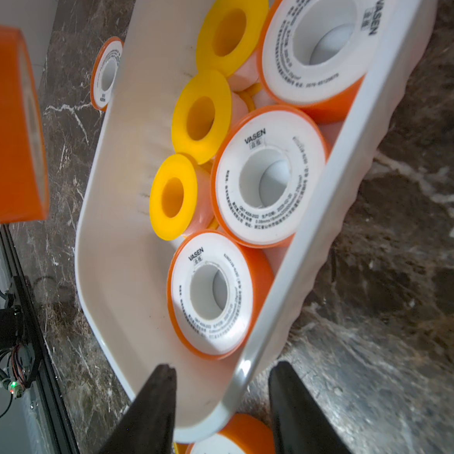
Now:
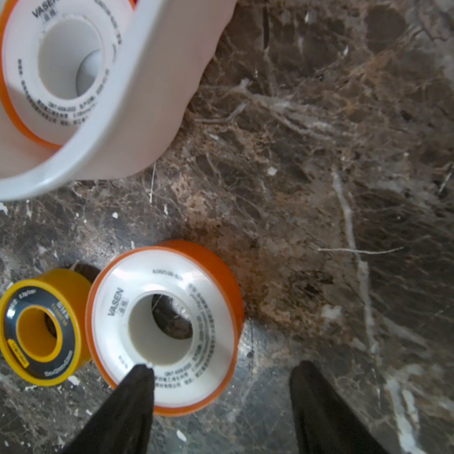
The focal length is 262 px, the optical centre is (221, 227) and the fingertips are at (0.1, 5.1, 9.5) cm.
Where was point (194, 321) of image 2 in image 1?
out of view
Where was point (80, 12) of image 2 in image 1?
[215, 262]
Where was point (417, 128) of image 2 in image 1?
out of view
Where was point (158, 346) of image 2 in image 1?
out of view
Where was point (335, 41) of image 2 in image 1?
[400, 291]
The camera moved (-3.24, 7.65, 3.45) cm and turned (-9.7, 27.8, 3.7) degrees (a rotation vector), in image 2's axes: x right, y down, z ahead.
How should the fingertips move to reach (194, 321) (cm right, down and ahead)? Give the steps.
Match in image 1: out of view, so can't triangulate
Estimated depth ≈ 11.4 cm
Right of the camera ≈ -1.2 cm
Down from the camera ≈ 3.9 cm
From the fingertips = (right, down, depth) − fingertips = (-1.2, 3.9, 11.4) − (0.1, 5.1, 9.5) = (-1.3, -1.2, 1.9) cm
If I closed now, would that point be between the fingertips? no
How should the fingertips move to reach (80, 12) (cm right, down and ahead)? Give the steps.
Match in image 1: (215, 262)
Lens distortion: small, but non-square pixels can throw off triangulation
Estimated depth ≈ 10.8 cm
Right of the camera ≈ -5.9 cm
Down from the camera ≈ -8.3 cm
From the fingertips = (right, down, depth) − fingertips = (-5.9, -8.3, 10.8) − (0.1, 5.1, 9.5) = (-6.0, -13.4, 1.3) cm
If I closed now, would that point be between the fingertips? no
